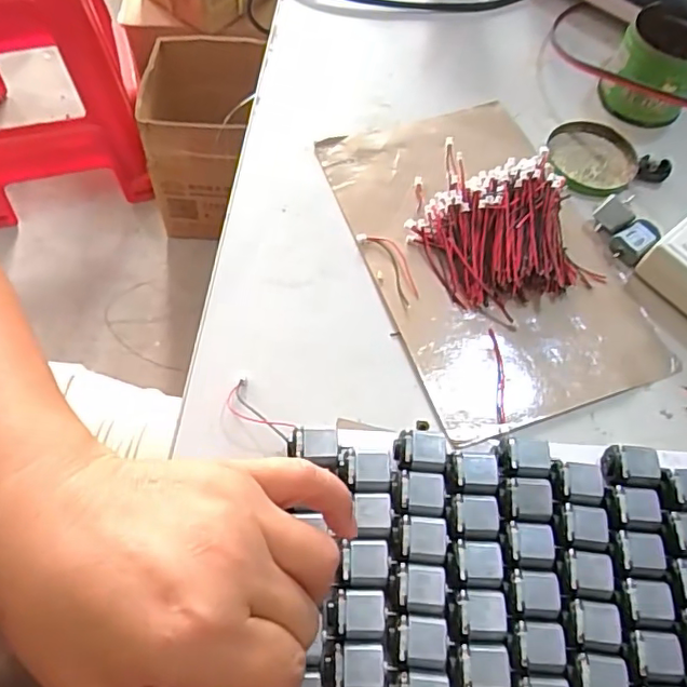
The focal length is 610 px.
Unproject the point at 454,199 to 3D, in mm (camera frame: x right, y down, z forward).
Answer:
(62, -81, 340)

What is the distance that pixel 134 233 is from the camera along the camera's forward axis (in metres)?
1.283

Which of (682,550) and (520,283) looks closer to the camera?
(682,550)

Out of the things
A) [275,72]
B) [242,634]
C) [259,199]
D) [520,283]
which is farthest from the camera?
[275,72]

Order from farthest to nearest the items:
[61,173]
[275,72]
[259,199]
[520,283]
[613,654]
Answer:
[61,173], [275,72], [259,199], [520,283], [613,654]

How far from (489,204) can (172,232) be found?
3.399 feet

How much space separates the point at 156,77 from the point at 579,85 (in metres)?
1.021

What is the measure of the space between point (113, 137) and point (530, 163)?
1053 mm

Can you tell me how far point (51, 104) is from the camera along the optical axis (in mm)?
1430

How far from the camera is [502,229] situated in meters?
0.327

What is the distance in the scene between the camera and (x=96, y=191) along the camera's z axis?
126.6cm

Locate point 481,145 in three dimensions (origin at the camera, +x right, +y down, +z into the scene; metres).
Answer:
(0.089, -0.128, 0.391)

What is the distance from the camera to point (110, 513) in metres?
0.197

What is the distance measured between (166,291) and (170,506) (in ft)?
3.580

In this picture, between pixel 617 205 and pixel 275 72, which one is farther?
pixel 275 72

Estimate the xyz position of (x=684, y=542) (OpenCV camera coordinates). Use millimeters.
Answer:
(149, 87, 265)

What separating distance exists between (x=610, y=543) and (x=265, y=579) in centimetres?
15.9

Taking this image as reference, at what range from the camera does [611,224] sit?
348 millimetres

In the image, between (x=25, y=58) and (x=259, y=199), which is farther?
(x=25, y=58)

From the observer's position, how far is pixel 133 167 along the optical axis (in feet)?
4.037

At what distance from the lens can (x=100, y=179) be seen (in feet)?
4.145

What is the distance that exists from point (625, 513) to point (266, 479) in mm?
163

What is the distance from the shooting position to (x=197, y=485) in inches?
8.27
